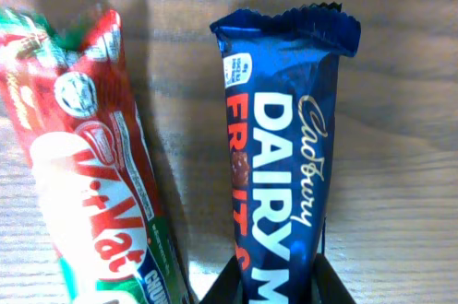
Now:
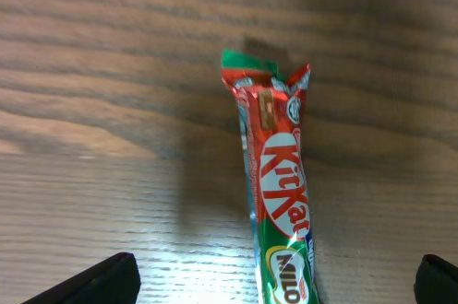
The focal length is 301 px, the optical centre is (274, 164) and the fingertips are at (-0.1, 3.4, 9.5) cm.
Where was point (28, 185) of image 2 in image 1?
out of view
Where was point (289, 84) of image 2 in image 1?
[79, 50]
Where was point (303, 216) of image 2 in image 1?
[126, 247]
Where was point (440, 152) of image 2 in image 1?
[352, 131]
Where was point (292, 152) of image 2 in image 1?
[82, 161]
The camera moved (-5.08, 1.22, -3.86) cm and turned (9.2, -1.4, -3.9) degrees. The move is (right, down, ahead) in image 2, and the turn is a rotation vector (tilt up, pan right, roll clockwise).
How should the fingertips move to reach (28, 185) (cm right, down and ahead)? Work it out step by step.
Match in image 1: out of view, so can't triangulate
Estimated depth ≈ 13.6 cm
Right of the camera ≈ -11.3 cm
Down from the camera ≈ 1.0 cm
Offset = (right, down, depth) - fingertips = (-11.3, 1.0, 13.6) - (-0.1, 3.4, 9.5) = (-11.2, -2.4, 4.1) cm
If I closed now, would that point be between the fingertips? no
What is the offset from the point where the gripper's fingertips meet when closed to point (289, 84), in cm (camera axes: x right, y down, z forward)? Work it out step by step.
Match in image 1: (79, 50)
Lens distortion: small
Corrected for the turn = (79, 50) rotated by (-9.2, 1.4, 3.9) degrees = (104, 92)
Parallax in x = 104 - 289 = -185 px
Pixels from centre = 104 - 274 = -170 px
Depth = (focal length × move right - pixels from centre × move ahead) / parallax = (301 × (-5.08) - (-170) × (-3.86)) / (-185) = (-1529.08 - 656.2) / (-185) = -2185.28 / (-185) = 11.8 cm
Right of the camera = (x - centre x) × depth / focal length = (289 - 274) × 11.8 / 301 = 0.6 cm
Down from the camera = (y - centre y) × depth / focal length = (84 - 164) × 11.8 / 301 = -3.1 cm
Offset = (right, down, depth) - fingertips = (0.6, -3.1, 11.8) - (-0.1, 3.4, 9.5) = (0.7, -6.5, 2.3) cm
If I closed now, would that point be between the fingertips? no
